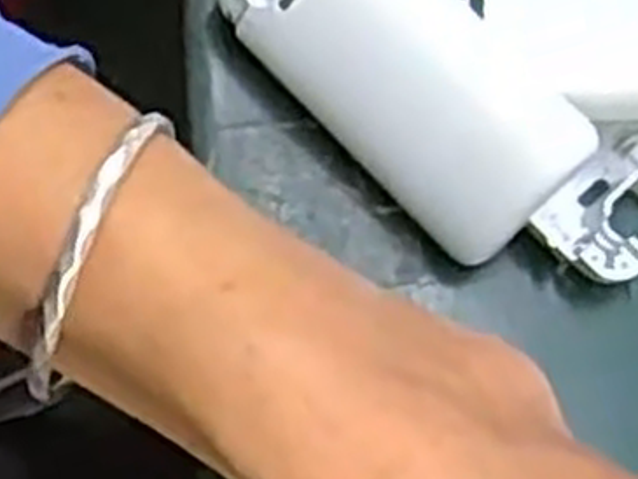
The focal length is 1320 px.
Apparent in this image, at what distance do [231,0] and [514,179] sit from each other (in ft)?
0.263

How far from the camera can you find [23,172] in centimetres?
23.4

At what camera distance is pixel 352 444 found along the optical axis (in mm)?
211

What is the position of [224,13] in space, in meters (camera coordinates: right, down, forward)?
(-0.023, -0.055, 0.320)

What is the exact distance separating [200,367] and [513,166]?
10.7 centimetres

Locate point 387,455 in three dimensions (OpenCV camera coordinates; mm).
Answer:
(10, 34, 210)

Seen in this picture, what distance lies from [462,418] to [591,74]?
11.4 cm

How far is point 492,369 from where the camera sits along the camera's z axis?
0.227 metres

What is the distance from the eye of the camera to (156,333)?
219 millimetres

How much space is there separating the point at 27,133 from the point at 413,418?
8.6cm

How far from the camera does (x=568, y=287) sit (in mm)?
326

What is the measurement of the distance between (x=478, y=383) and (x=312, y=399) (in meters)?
0.029

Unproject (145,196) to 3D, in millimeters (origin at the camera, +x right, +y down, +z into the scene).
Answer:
(-31, -8, 231)

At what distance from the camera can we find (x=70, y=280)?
8.88 inches

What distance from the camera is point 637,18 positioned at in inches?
12.08

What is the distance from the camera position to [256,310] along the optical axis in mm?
219

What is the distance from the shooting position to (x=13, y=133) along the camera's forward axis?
0.773 feet
